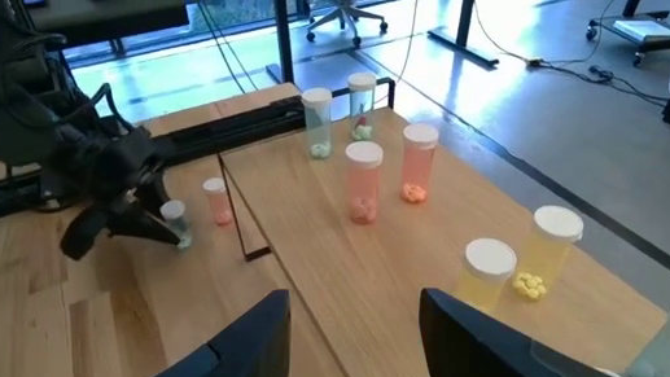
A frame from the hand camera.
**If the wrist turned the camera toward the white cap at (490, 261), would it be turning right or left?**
right

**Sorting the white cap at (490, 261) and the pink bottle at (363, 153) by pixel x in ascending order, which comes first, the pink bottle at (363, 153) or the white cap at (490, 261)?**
the pink bottle

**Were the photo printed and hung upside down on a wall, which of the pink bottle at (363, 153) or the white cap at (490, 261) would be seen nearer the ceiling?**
the white cap

